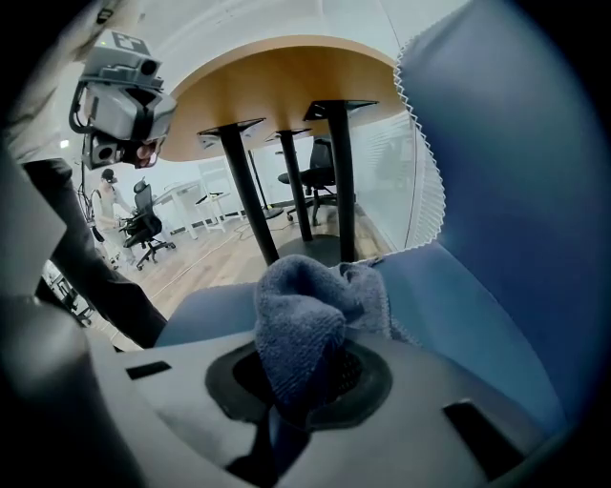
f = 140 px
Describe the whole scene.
A wide-angle view from a gripper shows a blue-grey cloth in front of a blue padded seat. Beyond it is a rounded wooden table on black legs, with another robotic device at the upper left. Farther back in the bright room are black office chairs, white furniture and a person wearing a dark cap.

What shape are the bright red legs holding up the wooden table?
The table's legs are black rather than red, and they are straight and pole-like.

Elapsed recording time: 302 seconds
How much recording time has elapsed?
The elapsed recording time is 302 seconds.

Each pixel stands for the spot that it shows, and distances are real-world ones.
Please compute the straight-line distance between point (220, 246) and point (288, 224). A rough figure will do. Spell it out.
Eight hundred five millimetres.

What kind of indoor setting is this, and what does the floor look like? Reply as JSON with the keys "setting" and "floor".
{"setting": "office-like room", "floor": "light wood-look"}

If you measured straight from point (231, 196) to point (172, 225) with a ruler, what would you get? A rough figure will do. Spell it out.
One thousand six hundred nineteen millimetres.

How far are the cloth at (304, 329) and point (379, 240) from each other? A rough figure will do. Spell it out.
One thousand eight millimetres.

